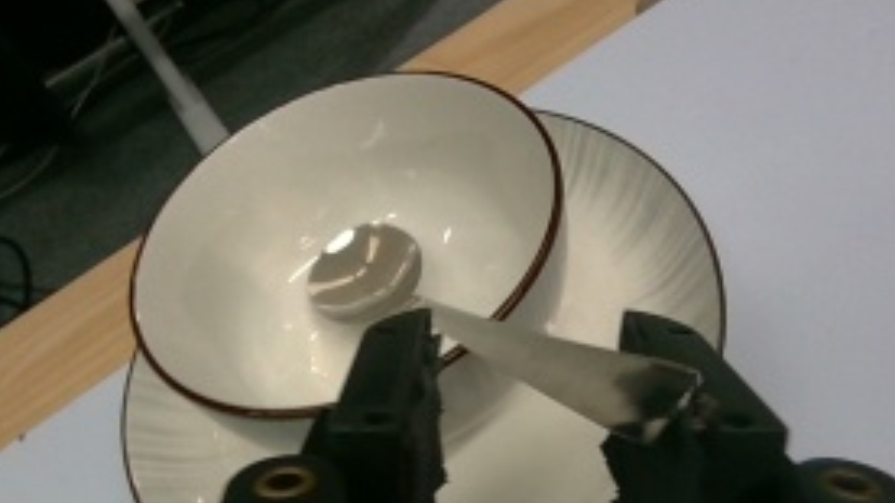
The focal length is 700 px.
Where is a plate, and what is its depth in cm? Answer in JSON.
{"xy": [523, 501], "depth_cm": 18.8}
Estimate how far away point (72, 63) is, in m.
1.706
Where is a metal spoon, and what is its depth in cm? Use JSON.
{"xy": [371, 261], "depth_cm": 21.5}
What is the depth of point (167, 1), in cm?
166.1
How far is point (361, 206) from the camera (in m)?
0.219
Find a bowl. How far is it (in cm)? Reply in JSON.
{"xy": [416, 150], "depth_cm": 20.9}
